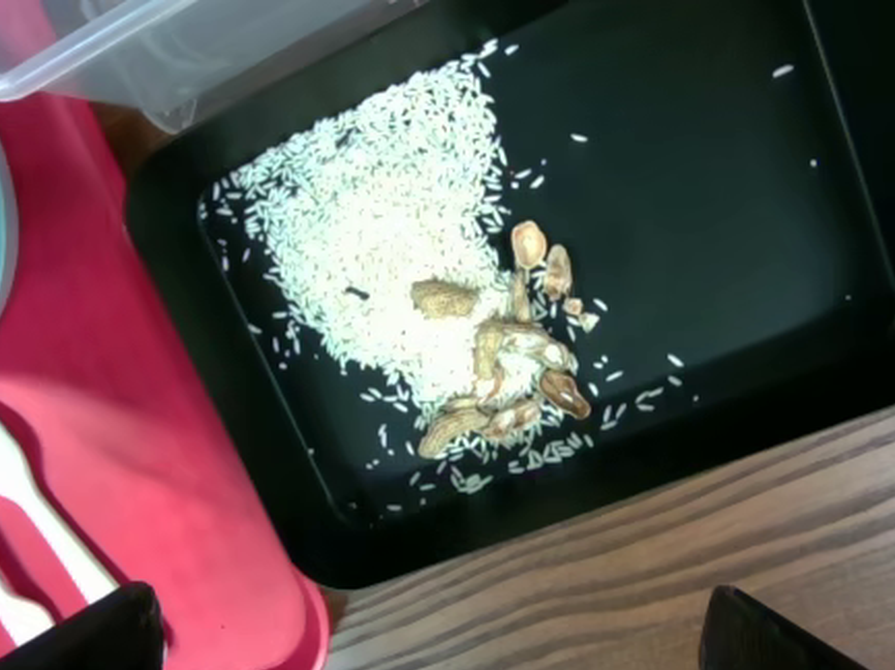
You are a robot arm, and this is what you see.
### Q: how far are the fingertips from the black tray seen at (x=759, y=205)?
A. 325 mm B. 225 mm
B

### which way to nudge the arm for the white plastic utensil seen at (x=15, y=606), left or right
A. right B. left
B

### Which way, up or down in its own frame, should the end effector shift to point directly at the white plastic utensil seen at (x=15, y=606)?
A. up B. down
B

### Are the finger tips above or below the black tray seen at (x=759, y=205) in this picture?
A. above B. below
B

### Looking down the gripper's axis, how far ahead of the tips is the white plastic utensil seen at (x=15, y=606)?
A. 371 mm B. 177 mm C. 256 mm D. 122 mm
B

